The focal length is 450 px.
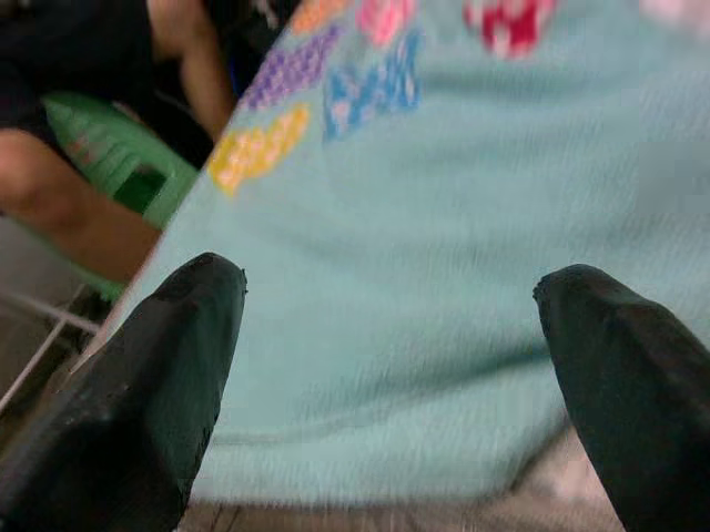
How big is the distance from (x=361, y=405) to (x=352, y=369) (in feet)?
0.06

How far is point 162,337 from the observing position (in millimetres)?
65

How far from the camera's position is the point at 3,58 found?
2.689ft

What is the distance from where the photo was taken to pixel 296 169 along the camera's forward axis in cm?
35.2

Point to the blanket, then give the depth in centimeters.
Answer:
(444, 278), 19.1 centimeters

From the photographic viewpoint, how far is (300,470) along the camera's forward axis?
175 millimetres

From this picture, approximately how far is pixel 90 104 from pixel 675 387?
1.09 m

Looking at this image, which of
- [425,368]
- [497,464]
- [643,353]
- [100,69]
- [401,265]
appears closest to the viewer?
[643,353]

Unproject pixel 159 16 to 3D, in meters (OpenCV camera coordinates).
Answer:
(-0.391, -0.493, 0.886)

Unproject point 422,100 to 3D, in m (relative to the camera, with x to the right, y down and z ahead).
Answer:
(0.046, -0.111, 0.304)

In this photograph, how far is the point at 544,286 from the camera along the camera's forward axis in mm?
100

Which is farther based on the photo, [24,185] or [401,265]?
[24,185]

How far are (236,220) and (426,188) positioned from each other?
18.1 cm

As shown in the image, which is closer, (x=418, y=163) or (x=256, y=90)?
(x=418, y=163)

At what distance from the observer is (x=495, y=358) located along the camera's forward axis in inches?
6.17

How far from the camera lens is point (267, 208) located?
1.118ft

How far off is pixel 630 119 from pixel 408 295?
122 mm

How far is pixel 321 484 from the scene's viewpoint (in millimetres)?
165
